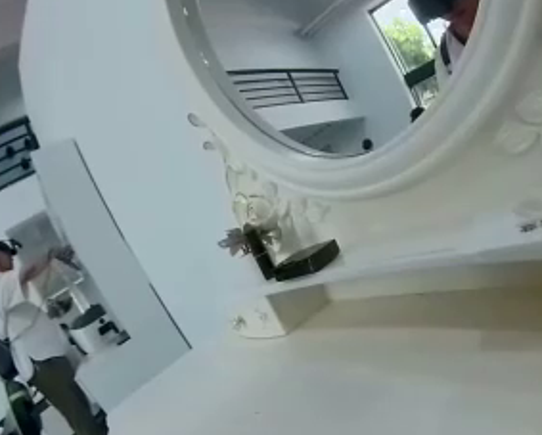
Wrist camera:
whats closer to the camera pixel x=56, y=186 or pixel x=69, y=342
pixel x=56, y=186
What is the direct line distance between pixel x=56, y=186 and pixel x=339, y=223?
166.3 cm
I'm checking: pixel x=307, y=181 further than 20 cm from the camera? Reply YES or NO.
YES
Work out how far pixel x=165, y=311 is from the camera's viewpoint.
152.5 cm
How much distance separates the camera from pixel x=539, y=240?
12.1 cm
